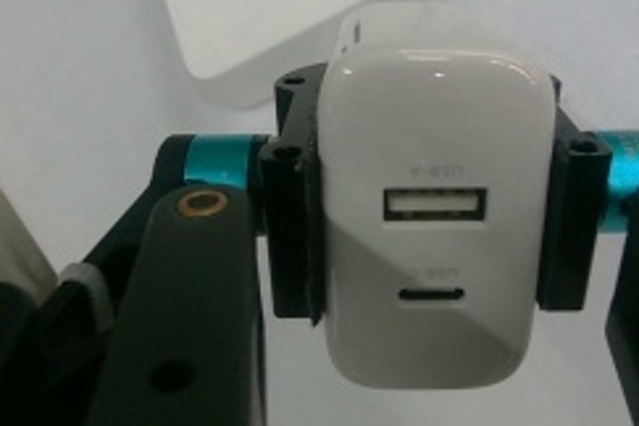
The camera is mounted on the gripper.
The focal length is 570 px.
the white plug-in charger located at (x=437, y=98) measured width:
33 millimeters.
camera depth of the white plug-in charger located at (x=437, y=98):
80 millimeters.
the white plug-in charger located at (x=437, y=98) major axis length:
64 millimeters.
